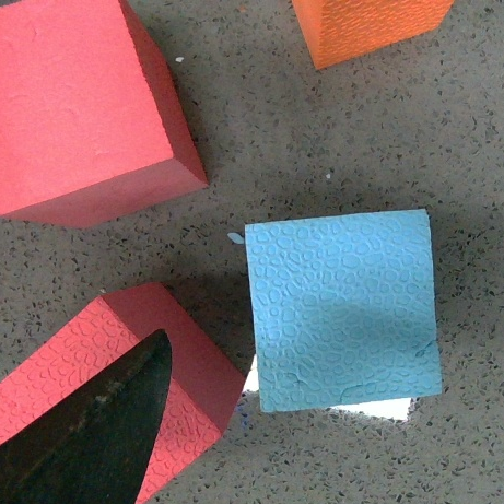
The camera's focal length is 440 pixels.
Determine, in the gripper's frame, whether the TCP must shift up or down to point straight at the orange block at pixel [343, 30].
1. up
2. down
1.
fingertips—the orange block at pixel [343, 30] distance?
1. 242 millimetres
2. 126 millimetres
2.
